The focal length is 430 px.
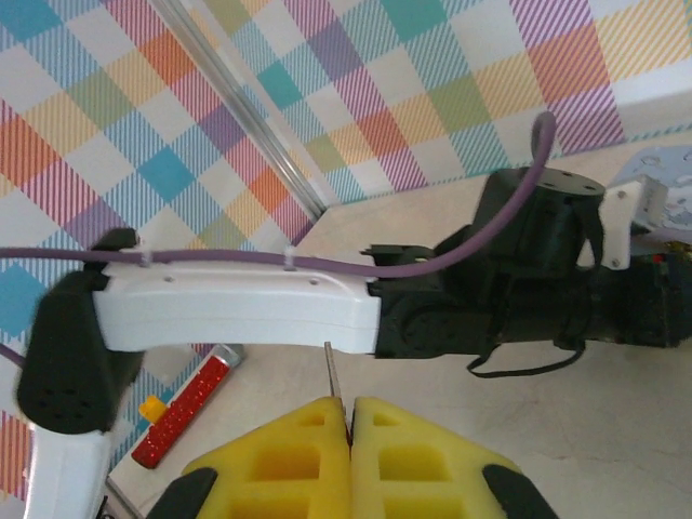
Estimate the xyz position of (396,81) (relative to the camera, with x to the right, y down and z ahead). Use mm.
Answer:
(98, -318, 750)

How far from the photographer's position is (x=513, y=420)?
38.3cm

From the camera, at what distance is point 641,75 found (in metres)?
0.552

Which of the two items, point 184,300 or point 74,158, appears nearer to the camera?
point 184,300

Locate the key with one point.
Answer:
(332, 376)

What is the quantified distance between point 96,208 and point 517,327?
760 mm

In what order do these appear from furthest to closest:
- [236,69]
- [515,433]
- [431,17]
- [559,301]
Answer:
[236,69] → [431,17] → [515,433] → [559,301]

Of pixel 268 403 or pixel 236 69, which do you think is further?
pixel 236 69

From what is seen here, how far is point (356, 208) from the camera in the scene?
954 millimetres

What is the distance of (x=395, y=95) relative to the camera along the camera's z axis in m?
0.769

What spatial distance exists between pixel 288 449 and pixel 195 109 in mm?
967

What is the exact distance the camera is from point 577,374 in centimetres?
38.0

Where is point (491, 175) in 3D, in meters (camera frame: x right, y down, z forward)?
(0.101, -0.057, 0.283)

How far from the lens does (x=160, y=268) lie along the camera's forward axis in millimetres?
277

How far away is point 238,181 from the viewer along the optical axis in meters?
0.975

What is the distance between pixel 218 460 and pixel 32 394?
27.6 centimetres

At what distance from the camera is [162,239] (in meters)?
0.851

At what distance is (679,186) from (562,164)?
276mm
